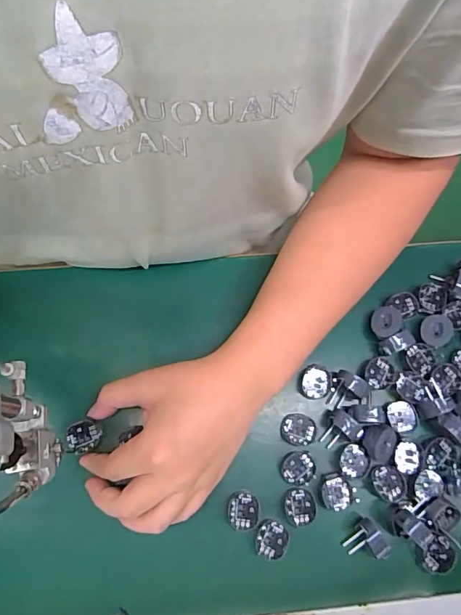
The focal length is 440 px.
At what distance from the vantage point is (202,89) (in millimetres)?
221

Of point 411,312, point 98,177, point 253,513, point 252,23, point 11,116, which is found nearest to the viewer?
point 252,23

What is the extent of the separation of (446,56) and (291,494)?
12.59 inches

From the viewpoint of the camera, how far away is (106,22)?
0.19 meters

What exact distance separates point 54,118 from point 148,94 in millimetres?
50

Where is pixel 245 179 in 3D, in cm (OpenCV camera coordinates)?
(0.9, -8.4, 28.9)

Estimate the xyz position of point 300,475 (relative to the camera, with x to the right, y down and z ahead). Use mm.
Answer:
(57, 137, 356)

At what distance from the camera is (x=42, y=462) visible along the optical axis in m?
0.28

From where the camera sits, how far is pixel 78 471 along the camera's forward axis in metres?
0.35

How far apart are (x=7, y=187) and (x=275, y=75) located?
0.551 feet

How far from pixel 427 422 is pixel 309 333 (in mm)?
134

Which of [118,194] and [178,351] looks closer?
[118,194]

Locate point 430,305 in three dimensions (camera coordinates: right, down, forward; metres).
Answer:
(0.180, -0.002, 0.400)

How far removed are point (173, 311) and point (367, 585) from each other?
0.881 feet

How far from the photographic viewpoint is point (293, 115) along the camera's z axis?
0.799 ft

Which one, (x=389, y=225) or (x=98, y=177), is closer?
(x=98, y=177)

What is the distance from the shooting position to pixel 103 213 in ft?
0.99

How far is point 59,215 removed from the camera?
29.8 cm

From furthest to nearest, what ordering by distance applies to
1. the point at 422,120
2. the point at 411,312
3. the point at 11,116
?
the point at 411,312 → the point at 422,120 → the point at 11,116

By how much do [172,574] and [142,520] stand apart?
6.2 centimetres

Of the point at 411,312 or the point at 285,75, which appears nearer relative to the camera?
the point at 285,75

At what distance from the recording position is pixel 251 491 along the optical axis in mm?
352

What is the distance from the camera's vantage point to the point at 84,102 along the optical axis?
219 millimetres
